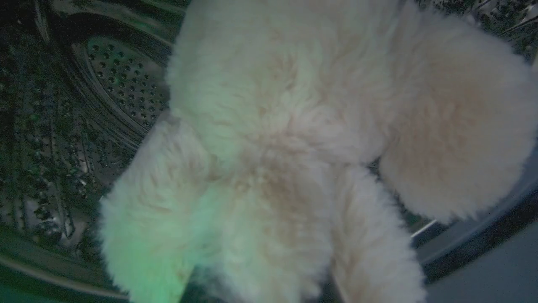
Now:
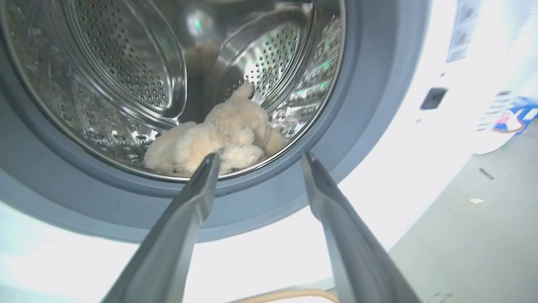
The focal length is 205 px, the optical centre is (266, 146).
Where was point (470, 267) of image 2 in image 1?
out of view
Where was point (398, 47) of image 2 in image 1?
out of view
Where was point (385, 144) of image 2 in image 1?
out of view
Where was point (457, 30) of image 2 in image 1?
out of view
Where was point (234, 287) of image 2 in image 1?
out of view
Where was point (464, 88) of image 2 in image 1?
out of view
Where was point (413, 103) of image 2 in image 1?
out of view
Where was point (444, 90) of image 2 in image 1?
out of view
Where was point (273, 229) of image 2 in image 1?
out of view
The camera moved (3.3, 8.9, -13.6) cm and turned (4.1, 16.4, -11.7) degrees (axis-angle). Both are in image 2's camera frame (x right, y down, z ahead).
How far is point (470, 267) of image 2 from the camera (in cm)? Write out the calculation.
Match in image 1: out of view, so can't triangulate
Depth by eye ≈ 53.1 cm
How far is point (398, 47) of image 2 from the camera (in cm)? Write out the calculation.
Match in image 1: out of view, so can't triangulate
Depth by eye ≈ 14.5 cm
